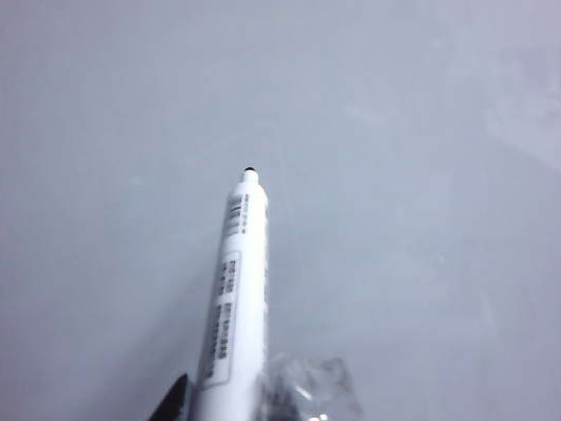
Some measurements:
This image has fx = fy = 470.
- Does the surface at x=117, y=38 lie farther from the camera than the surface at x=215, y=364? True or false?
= true
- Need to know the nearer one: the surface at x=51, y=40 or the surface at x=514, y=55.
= surface at x=514, y=55
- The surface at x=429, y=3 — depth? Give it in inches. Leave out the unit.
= 10.0
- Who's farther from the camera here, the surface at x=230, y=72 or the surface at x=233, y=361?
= surface at x=230, y=72
